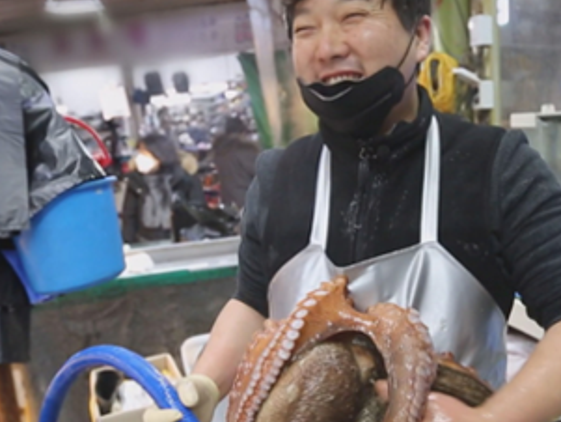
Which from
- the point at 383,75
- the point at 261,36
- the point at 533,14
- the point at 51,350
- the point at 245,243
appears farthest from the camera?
the point at 261,36

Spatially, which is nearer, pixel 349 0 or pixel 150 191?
pixel 349 0

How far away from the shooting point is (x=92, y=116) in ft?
15.1

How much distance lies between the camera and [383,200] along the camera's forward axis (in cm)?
99

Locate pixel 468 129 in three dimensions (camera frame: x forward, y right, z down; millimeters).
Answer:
(998, 338, -146)

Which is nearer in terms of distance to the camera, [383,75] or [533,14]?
[383,75]

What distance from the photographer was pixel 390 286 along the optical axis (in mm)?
916

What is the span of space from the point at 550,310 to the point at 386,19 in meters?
0.53

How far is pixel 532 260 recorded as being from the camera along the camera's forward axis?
2.80 ft

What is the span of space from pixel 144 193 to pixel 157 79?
2.92 feet

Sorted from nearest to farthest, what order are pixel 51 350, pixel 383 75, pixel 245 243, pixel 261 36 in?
pixel 383 75
pixel 245 243
pixel 51 350
pixel 261 36

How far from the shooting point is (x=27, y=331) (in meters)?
2.01

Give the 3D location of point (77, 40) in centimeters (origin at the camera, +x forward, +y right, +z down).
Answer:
(446, -140, -120)

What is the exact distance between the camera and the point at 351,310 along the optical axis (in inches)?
33.5

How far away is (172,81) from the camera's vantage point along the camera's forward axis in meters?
4.69

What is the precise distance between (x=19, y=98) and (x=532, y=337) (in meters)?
2.34

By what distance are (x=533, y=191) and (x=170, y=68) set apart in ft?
13.5

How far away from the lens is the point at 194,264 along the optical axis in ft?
10.7

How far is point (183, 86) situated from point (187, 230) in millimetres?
1146

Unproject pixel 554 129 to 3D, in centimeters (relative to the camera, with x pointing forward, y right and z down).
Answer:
(286, 144, -43)

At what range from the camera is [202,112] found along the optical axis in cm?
474

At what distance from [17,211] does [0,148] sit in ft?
0.56
